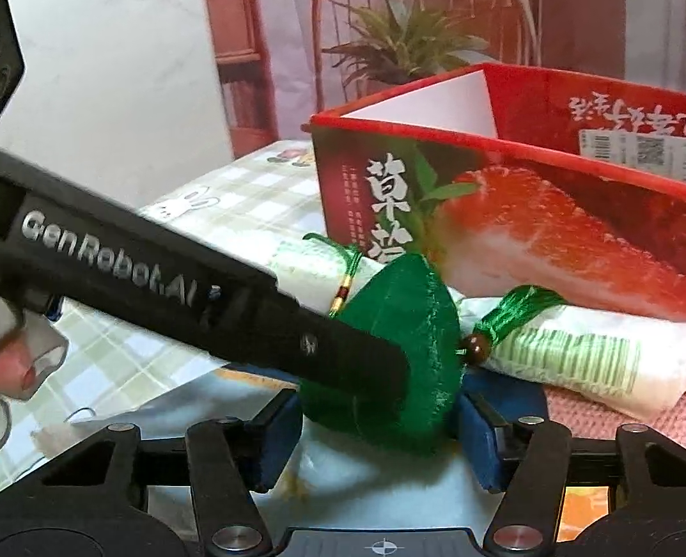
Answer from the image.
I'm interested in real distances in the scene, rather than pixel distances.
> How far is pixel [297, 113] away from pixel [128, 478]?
90.3 cm.
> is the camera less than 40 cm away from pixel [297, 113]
No.
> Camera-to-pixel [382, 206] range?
27.2 cm.
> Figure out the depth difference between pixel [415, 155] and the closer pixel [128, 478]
16.8 cm.
